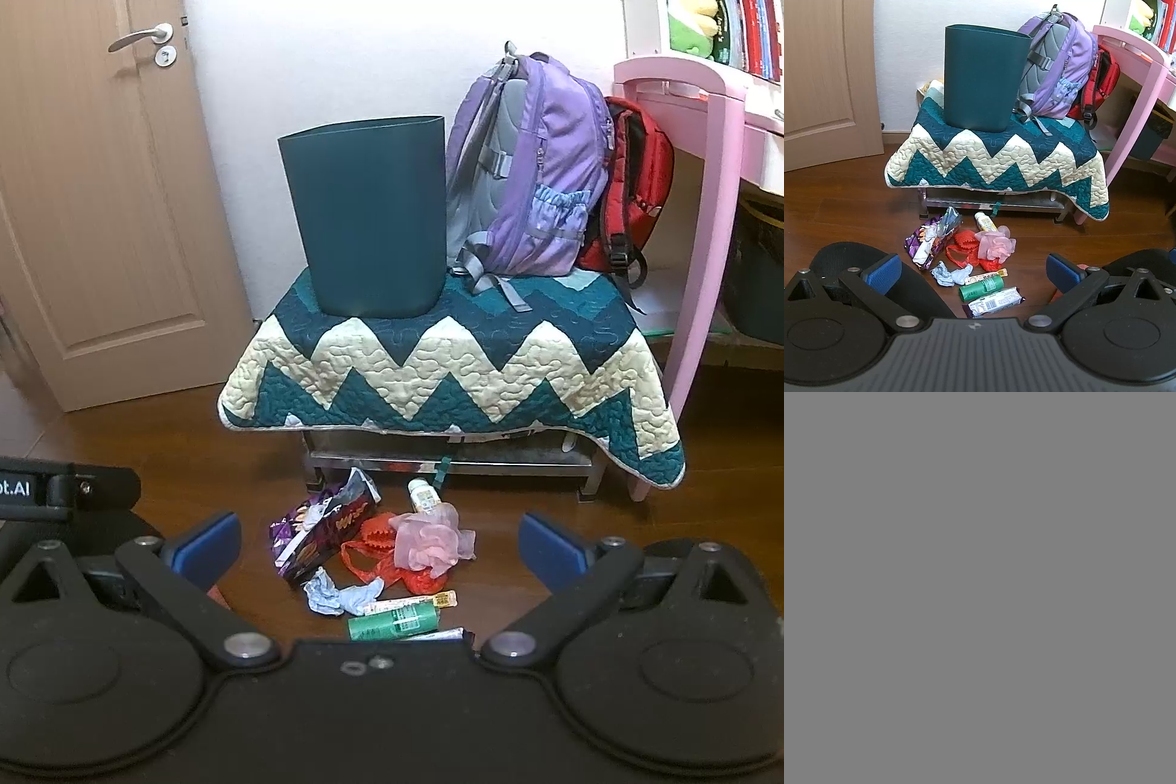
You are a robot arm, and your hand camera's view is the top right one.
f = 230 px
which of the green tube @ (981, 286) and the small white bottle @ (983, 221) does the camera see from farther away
The small white bottle
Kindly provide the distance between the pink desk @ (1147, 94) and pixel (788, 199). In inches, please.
Approximately 57.2 inches
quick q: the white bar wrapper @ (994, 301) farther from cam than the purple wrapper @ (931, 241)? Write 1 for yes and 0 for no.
0
